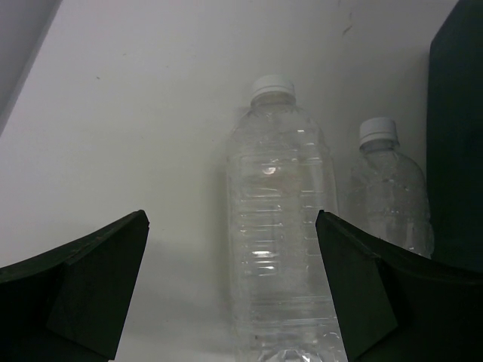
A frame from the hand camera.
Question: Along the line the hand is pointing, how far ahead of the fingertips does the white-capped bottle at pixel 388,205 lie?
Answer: Close to 43 mm.

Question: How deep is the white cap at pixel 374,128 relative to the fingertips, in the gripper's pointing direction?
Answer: 111 mm in the pointing direction.

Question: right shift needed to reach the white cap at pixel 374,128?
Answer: Yes.

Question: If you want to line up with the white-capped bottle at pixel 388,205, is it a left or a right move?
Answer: Hmm, right.

